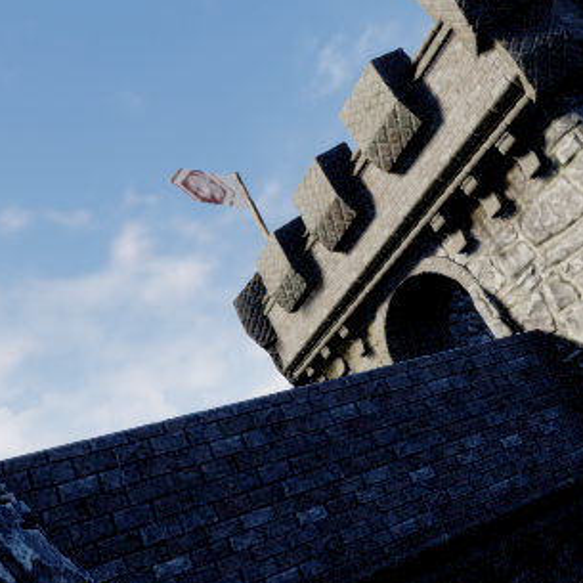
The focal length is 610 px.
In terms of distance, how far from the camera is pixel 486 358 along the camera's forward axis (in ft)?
34.1

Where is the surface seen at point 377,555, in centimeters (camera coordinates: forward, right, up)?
(737, 105, -328)

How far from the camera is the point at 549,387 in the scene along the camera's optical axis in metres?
10.6

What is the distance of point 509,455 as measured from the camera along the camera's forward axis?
9.28 metres

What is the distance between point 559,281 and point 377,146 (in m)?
4.45

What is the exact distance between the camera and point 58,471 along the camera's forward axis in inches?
252

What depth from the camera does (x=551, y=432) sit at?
9.94 metres

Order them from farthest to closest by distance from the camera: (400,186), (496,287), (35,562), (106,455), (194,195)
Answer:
(194,195) > (400,186) > (496,287) > (106,455) > (35,562)

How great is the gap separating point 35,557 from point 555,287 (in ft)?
32.4

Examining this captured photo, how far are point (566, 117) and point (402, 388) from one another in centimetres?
535

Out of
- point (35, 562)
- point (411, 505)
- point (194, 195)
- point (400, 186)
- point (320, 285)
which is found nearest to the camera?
point (35, 562)

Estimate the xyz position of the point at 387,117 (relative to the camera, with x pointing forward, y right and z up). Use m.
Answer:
(12.65, 1.81, 3.34)

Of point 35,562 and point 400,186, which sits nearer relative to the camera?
point 35,562

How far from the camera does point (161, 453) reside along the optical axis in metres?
7.02

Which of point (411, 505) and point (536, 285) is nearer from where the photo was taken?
point (411, 505)

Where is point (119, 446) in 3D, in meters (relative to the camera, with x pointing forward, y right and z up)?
(6.86, -2.02, -1.83)

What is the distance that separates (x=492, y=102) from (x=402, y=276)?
414 cm

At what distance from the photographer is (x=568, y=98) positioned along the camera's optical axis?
10.9 metres

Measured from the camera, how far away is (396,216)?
13391 millimetres

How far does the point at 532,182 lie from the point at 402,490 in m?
6.15

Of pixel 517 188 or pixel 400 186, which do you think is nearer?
pixel 517 188

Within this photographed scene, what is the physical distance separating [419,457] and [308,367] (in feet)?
27.5

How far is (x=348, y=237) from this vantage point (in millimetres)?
14657
